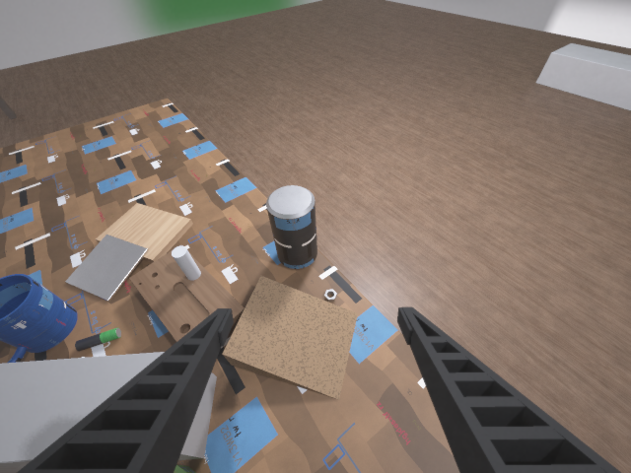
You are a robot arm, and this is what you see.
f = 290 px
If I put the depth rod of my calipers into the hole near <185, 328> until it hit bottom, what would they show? About 1.1 centimeters
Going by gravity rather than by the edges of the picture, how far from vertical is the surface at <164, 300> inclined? About 90 degrees
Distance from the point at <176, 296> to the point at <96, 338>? About 11.4 centimeters
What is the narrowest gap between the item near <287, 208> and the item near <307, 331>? About 4.5 centimeters
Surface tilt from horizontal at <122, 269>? About 9 degrees
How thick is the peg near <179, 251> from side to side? About 2.0 centimeters
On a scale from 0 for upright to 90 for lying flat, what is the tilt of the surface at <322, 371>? About 74 degrees
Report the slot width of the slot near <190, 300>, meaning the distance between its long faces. About 1.5 centimeters
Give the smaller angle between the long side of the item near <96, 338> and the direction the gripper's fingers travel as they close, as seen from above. About 20 degrees
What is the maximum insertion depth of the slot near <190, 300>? About 0.5 centimeters
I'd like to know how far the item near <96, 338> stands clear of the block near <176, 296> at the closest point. About 4.7 centimeters
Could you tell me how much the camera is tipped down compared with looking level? About 49 degrees
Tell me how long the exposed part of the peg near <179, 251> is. About 5.5 centimeters
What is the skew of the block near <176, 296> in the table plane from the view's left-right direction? About 43 degrees
